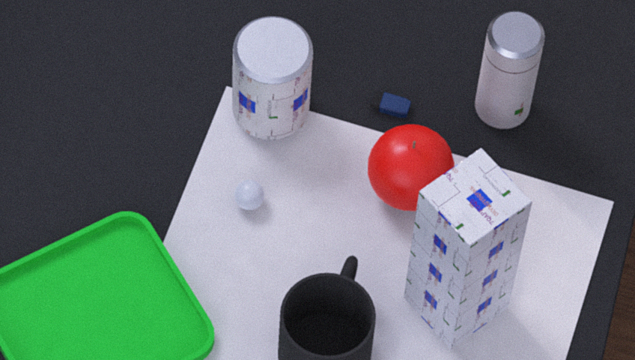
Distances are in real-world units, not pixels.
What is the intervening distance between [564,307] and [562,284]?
23 millimetres

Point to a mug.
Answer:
(327, 318)

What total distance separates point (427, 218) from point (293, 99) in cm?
23.8

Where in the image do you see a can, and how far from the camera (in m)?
[272, 77], 2.341 m

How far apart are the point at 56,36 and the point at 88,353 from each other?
0.347 meters

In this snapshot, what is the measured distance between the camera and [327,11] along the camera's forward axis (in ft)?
8.242

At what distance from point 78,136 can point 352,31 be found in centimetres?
29.1

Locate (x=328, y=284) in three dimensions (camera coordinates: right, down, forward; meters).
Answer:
(0.010, 0.094, 2.290)

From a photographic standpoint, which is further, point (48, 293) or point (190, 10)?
point (190, 10)

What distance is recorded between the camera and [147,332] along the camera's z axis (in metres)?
2.326

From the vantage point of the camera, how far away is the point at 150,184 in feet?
7.901

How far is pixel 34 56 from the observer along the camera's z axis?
247.3 cm

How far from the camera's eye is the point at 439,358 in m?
2.328

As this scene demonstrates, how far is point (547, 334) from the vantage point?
2.344 metres

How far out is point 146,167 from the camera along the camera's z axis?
241.7cm

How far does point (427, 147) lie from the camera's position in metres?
2.353

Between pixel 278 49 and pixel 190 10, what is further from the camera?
pixel 190 10

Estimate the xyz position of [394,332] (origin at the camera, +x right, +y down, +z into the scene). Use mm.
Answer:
(70, 140, 2339)
